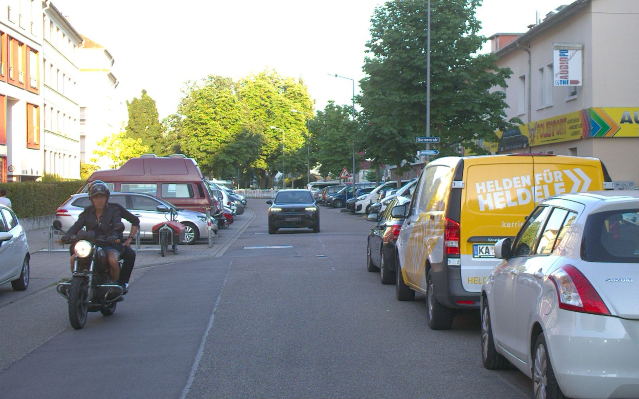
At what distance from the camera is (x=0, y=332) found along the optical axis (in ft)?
42.9

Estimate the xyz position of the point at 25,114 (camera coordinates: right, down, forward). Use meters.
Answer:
(-17.55, -4.82, 68.60)

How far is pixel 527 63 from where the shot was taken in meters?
51.9

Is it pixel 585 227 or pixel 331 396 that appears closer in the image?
pixel 585 227

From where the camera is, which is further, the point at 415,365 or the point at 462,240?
the point at 462,240

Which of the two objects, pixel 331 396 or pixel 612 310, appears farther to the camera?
pixel 331 396

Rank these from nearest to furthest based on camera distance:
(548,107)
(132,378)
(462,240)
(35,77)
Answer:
1. (132,378)
2. (462,240)
3. (548,107)
4. (35,77)

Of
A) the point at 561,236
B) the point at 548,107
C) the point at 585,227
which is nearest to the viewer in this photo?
the point at 585,227

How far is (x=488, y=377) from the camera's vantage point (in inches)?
363

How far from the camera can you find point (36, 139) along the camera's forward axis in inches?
2742

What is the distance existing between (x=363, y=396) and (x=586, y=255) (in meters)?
2.18

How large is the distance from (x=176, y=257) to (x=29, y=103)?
151 ft

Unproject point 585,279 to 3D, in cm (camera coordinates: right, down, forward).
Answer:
(162, 50, 688)

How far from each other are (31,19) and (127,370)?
62.9 m

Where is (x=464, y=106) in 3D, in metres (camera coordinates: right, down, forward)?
(5.39, -3.25, 41.82)

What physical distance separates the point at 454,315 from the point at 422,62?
30.3 meters

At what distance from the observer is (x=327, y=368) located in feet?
31.6

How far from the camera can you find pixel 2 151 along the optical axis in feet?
201

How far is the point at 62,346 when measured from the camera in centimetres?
1144

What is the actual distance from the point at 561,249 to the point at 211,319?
6745 millimetres

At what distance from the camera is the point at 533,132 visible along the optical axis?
49908 mm

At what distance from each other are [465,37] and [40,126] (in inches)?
1442

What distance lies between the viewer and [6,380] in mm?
9458
